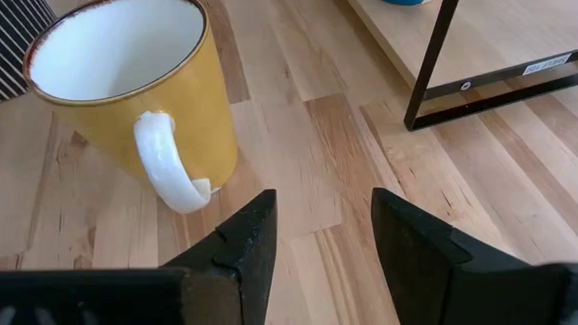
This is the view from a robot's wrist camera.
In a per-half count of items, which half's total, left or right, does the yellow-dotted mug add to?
left
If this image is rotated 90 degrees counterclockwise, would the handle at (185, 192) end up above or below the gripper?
below
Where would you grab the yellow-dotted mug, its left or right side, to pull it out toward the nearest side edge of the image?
left
